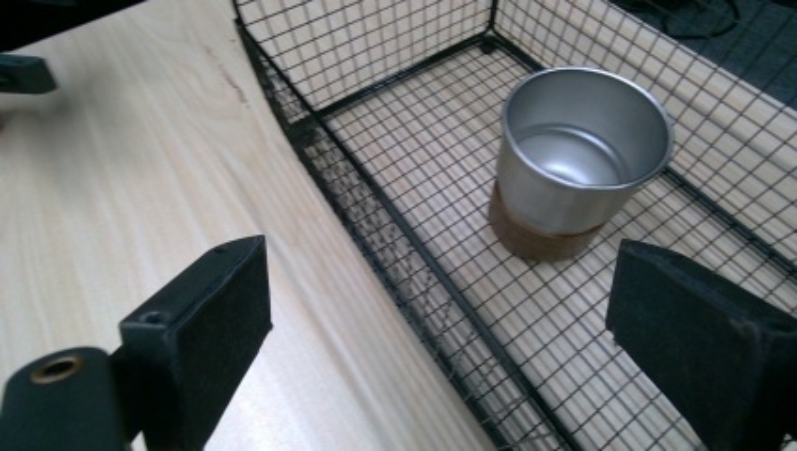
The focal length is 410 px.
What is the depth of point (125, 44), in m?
0.390
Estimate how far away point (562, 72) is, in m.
0.215
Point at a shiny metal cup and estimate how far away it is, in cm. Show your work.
Location: (585, 123)
Edges: (585, 68), (585, 230)
Apparent span = 230 − 68 = 162 px
Physical span ≈ 8.6 cm
Depth = focal length × physical span / apparent span = 410 × 8.6 / 162 = 21.8 cm
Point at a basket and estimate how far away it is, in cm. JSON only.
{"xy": [388, 76], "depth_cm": 33.9}
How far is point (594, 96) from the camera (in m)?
0.222
